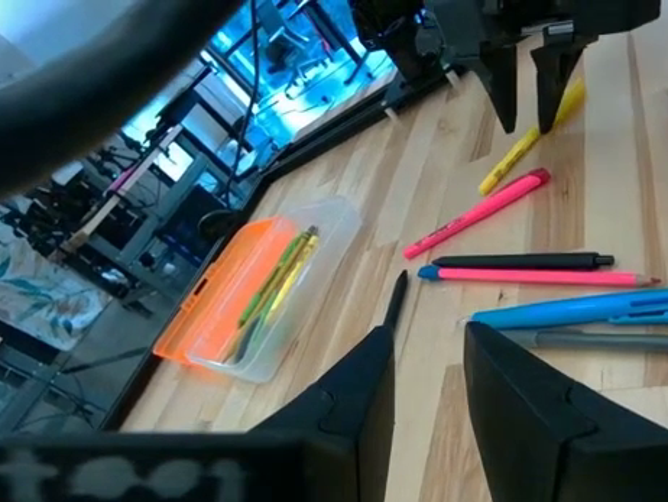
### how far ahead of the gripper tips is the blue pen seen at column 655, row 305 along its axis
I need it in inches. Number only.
4.5

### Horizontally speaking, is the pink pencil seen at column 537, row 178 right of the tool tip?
Yes.

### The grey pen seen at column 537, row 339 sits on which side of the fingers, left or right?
right

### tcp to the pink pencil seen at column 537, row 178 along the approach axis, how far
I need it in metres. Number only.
0.266

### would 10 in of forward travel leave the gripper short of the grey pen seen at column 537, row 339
No.

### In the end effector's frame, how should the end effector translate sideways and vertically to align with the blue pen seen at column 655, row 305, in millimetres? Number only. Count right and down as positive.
121, 42

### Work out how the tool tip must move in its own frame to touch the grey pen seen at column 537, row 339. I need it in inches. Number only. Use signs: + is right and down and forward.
2.9, 2.9, 5.5

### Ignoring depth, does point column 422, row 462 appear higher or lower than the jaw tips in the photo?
Lower.

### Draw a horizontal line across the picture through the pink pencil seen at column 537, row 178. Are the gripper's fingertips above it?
No.

